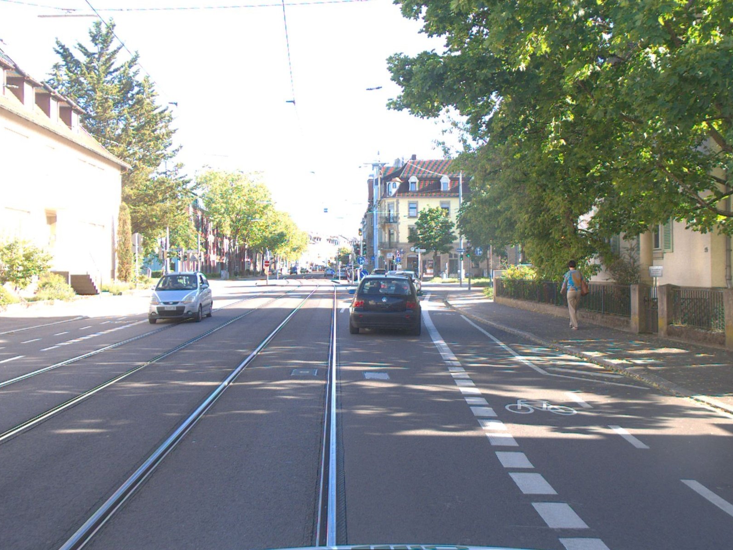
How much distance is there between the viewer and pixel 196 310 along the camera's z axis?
72.8 ft

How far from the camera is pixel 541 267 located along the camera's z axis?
25661 millimetres

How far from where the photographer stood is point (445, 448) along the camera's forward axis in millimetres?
6550

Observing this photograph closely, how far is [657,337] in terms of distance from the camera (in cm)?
1610

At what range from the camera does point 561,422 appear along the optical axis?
769 cm

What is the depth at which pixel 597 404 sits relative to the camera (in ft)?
29.1

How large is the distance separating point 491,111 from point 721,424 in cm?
704

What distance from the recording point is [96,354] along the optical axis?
1373 cm

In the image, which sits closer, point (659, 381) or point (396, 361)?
point (659, 381)

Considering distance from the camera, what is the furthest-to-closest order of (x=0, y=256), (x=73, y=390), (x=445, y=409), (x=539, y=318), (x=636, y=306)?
(x=0, y=256) > (x=539, y=318) > (x=636, y=306) > (x=73, y=390) > (x=445, y=409)

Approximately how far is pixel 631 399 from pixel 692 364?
3277 mm

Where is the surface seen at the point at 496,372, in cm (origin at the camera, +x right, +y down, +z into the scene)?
(199, 142, 1129)

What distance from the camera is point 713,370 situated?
1121 centimetres

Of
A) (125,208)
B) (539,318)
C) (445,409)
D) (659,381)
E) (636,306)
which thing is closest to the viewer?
(445,409)

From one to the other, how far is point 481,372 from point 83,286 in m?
29.8

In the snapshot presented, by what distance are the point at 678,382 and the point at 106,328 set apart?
15633 mm

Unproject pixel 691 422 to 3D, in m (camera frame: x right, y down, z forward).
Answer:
(3.48, 1.51, 7.90)

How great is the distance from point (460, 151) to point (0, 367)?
16.5 metres

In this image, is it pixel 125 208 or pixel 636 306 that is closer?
pixel 636 306

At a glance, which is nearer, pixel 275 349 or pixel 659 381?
pixel 659 381

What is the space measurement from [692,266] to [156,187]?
131 feet

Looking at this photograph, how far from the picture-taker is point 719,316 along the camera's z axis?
1440 cm

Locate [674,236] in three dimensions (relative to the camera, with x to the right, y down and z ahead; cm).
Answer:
(842, -100, 2021)
